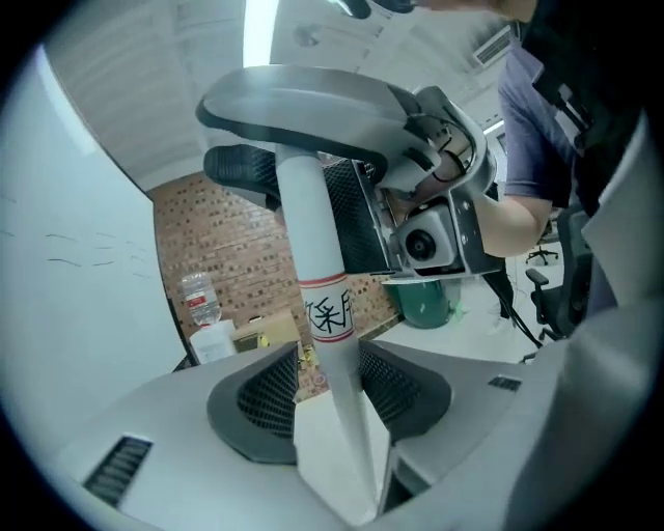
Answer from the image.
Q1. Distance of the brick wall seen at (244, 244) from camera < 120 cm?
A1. no

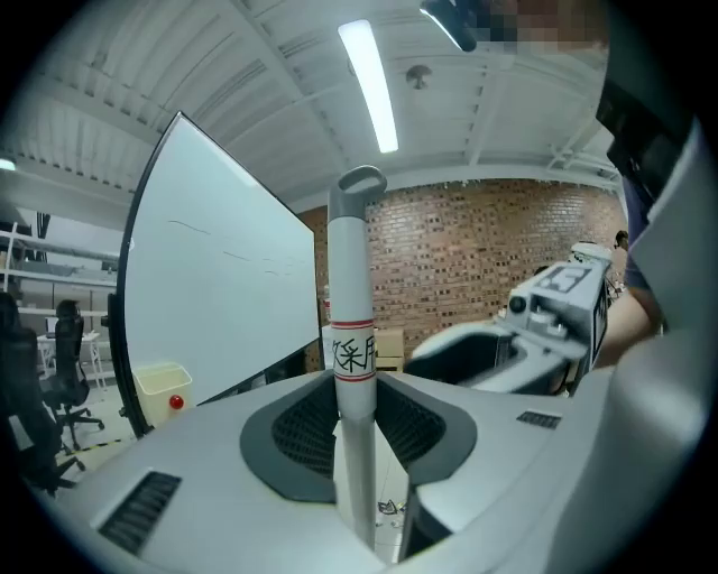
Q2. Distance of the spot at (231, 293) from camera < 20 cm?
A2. no

